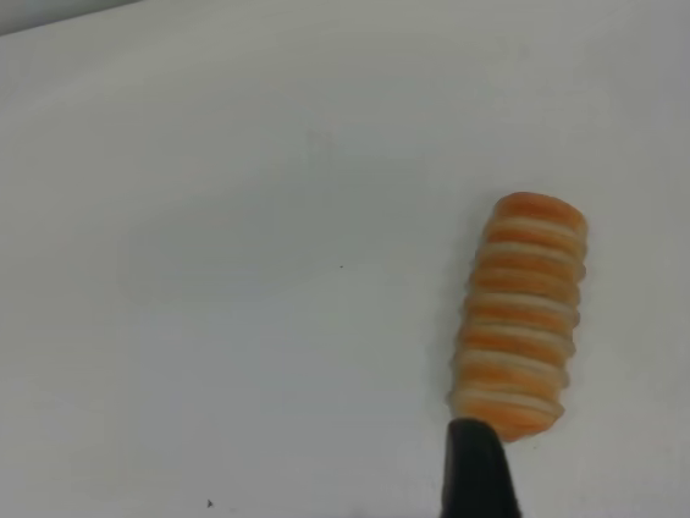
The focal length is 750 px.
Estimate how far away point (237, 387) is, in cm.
46.1
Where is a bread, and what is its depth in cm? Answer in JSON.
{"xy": [515, 347], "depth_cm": 41.3}
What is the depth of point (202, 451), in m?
0.450
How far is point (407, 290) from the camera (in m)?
0.474
